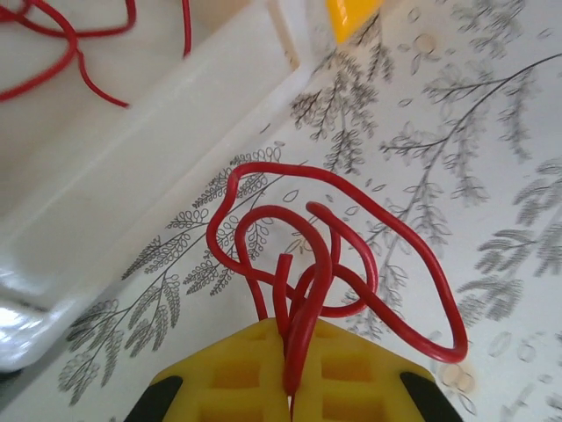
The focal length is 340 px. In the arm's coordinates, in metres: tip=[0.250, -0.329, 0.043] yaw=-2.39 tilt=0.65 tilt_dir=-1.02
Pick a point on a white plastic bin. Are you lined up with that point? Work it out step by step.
White plastic bin: pixel (149, 176)
Where the gripper would land if lowered vertically: (279, 323)
Error right in the image ≈ -0.035 m
Error up in the image ≈ 0.040 m
Image right, in the arm's axes = (cos(yaw), sin(yaw)) = (cos(-2.39), sin(-2.39)) = (-0.731, -0.683)
Image up, in the arm's axes = (-sin(yaw), cos(yaw)) = (0.683, -0.731)
Move = error right × image right + error up × image up = -0.035 × (-0.731, -0.683) + 0.040 × (0.683, -0.731) = (0.053, -0.005) m
New position = tip + move = (0.250, -0.329) + (0.053, -0.005) = (0.303, -0.334) m
Length of the move = √(0.053² + (-0.005)²) = 0.053 m
Lined up (within 0.02 m)? 0.053 ≥ 0.02, so no
